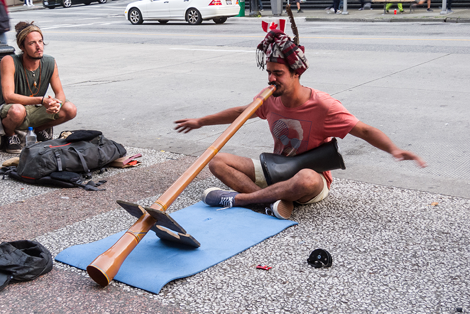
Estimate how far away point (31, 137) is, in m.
5.137
